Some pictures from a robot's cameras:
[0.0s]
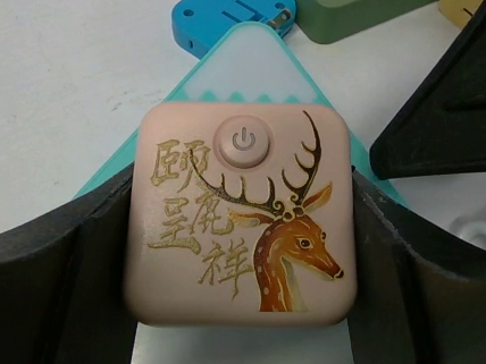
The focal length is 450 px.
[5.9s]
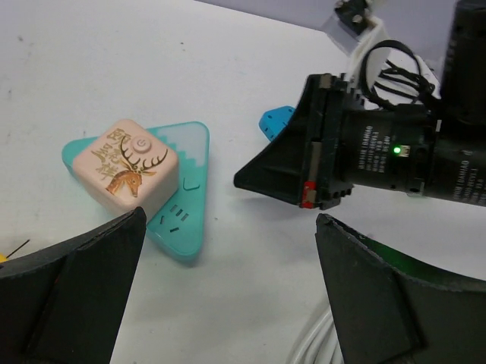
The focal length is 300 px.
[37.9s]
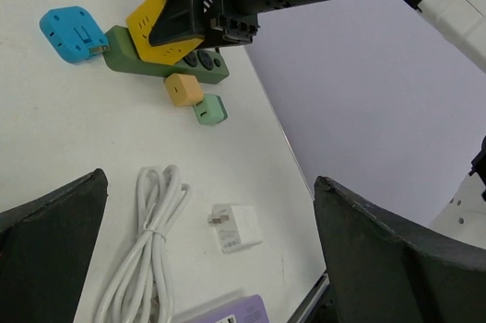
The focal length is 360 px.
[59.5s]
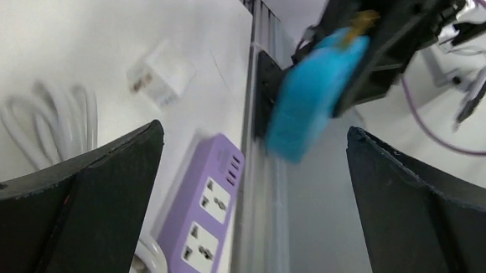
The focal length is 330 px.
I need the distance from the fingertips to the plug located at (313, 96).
3.7 cm

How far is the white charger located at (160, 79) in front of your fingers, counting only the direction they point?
13.5 cm

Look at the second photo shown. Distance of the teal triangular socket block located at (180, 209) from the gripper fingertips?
12.2 cm

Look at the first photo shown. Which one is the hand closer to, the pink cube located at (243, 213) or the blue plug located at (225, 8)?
The pink cube

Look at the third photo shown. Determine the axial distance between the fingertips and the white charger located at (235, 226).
11.7 cm

